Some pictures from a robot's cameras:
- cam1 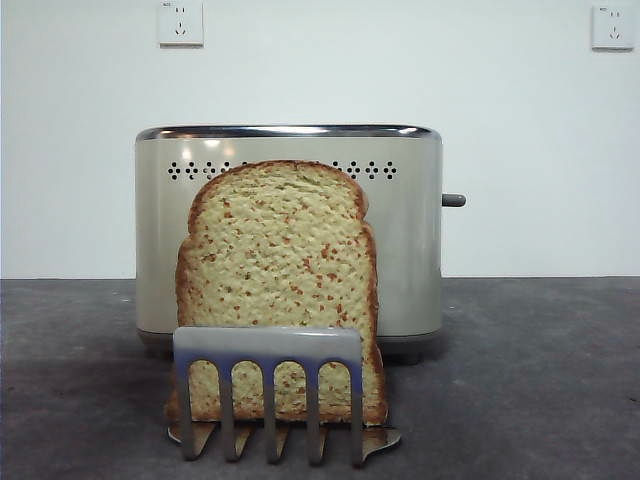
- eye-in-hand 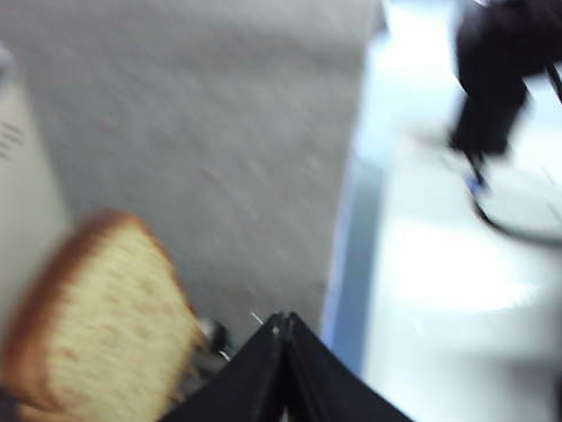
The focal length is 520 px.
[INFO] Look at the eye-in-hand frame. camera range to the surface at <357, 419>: 3.2 inches
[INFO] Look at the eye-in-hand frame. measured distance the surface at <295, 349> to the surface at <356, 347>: 10.7 inches
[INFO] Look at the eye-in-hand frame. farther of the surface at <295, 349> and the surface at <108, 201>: the surface at <108, 201>
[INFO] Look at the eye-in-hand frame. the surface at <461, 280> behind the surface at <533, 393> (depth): 2.5 inches
